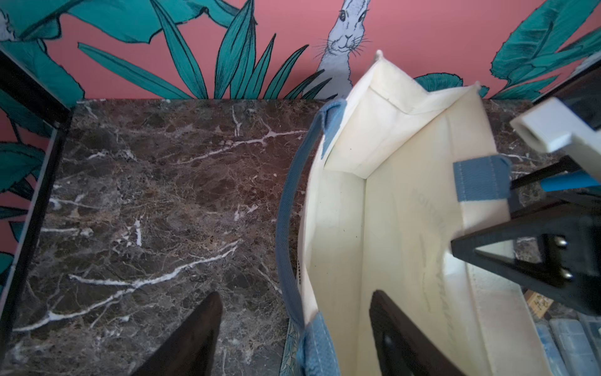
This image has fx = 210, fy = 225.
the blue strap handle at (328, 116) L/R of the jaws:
right
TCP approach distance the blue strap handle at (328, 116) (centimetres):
12.0
